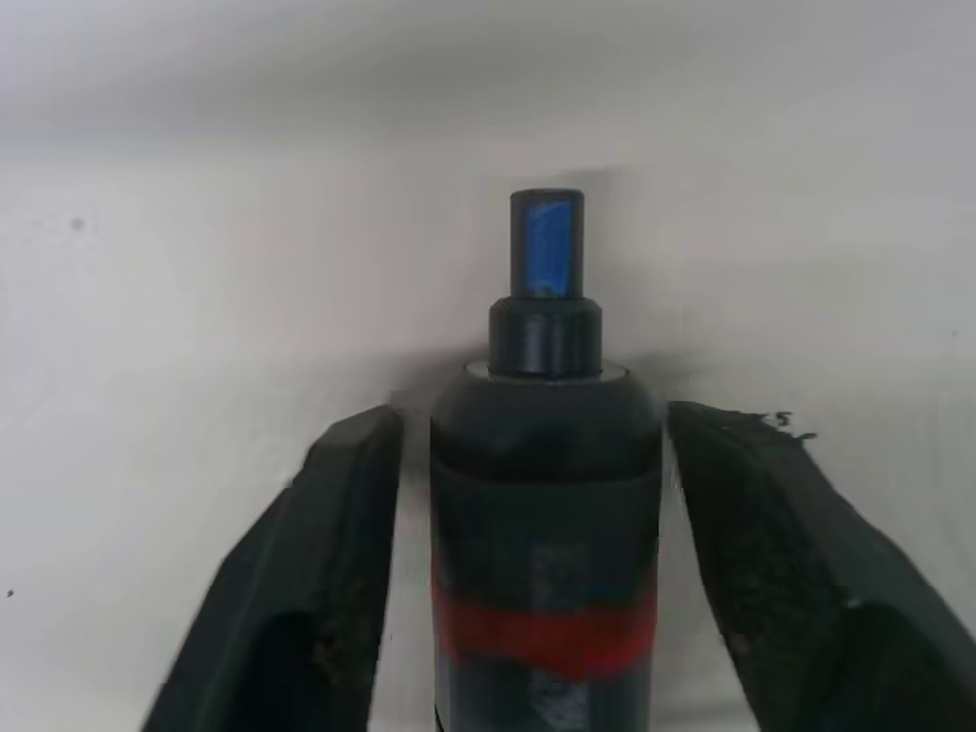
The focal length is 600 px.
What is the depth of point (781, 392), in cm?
10.6
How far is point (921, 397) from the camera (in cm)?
10.6
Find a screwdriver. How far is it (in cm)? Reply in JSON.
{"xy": [545, 504], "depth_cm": 8.1}
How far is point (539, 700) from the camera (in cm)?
8.4
